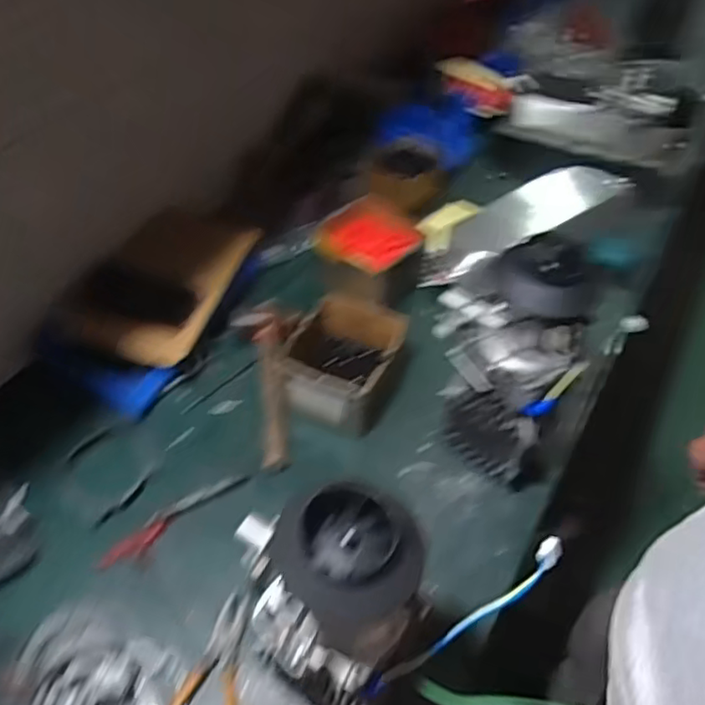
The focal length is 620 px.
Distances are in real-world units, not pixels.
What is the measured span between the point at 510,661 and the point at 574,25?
165.3 cm

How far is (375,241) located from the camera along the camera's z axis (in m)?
1.036

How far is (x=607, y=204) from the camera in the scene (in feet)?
3.479

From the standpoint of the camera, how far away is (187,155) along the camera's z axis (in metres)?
1.256

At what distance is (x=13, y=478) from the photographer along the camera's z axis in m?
0.761

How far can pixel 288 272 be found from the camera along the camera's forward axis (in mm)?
1072

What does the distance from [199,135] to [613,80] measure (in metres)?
0.803

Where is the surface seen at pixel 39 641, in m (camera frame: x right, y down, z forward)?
(-0.336, 0.310, 0.656)

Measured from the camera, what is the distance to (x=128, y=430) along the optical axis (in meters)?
0.839

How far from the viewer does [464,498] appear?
808 mm

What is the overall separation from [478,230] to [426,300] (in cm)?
19.9

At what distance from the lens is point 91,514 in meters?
0.757

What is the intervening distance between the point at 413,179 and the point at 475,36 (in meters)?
0.609

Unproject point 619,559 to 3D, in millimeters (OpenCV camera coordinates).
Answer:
(696, 542, 1621)

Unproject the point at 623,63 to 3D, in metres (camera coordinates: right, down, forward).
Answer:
(0.522, -0.556, 1.214)

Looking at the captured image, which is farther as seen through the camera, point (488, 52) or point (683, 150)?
point (488, 52)

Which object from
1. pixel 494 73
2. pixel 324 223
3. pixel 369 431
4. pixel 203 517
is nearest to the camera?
pixel 203 517

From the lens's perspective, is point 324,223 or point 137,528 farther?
point 324,223

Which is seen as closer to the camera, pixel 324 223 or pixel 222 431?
pixel 222 431

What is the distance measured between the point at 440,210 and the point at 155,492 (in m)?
0.752

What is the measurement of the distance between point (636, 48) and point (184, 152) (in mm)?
1349

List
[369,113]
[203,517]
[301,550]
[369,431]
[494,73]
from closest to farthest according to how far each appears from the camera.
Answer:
[301,550], [203,517], [369,431], [369,113], [494,73]

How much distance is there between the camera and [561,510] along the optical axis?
5.381 feet
